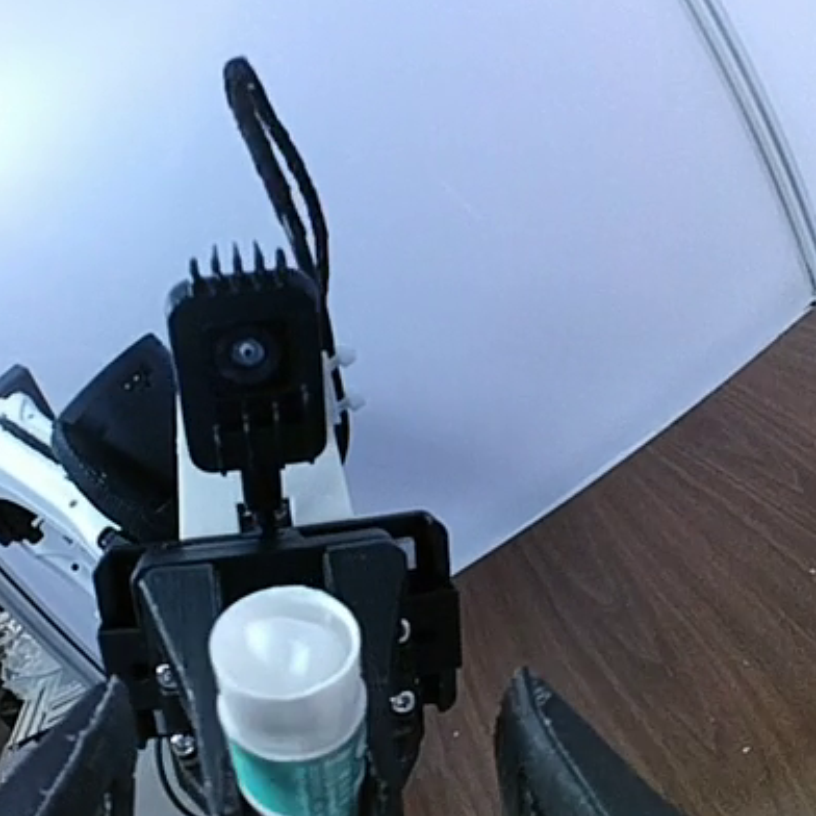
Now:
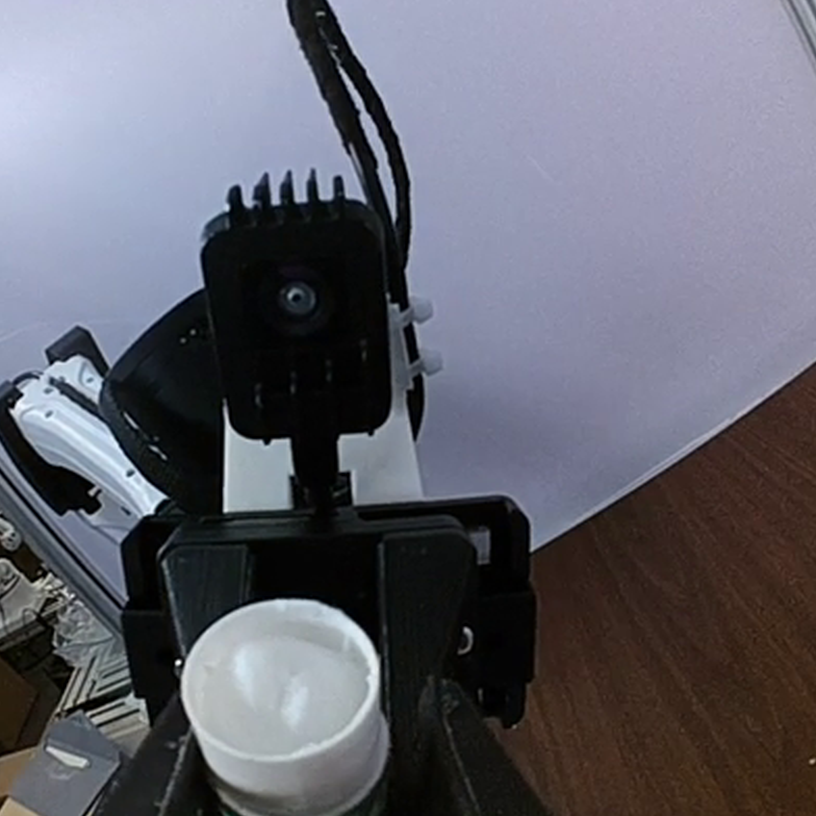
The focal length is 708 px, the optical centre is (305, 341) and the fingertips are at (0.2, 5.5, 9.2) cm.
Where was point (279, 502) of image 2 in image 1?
[229, 527]
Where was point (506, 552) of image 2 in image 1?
[429, 558]
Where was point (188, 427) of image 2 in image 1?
[134, 464]
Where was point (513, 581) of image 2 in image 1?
[437, 582]
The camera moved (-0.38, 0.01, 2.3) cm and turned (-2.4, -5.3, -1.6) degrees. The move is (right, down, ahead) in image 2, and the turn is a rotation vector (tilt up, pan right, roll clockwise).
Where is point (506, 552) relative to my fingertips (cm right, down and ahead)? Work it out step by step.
In image 1: (429, 558)
Lens distortion: too large to triangulate
Depth ≈ 16.0 cm
Right of the camera ≈ 4.8 cm
Down from the camera ≈ 5.1 cm
Offset = (right, down, depth) − fingertips = (4.8, 5.1, 16.0) − (0.2, 5.5, 9.2) = (4.6, -0.4, 6.8) cm
Between the fingers? no
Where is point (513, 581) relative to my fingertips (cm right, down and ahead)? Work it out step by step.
In image 1: (437, 582)
Lens distortion: too large to triangulate
Depth ≈ 16.1 cm
Right of the camera ≈ 5.1 cm
Down from the camera ≈ 5.9 cm
Offset = (right, down, depth) − fingertips = (5.1, 5.9, 16.1) − (0.2, 5.5, 9.2) = (4.9, 0.4, 6.9) cm
Between the fingers? no
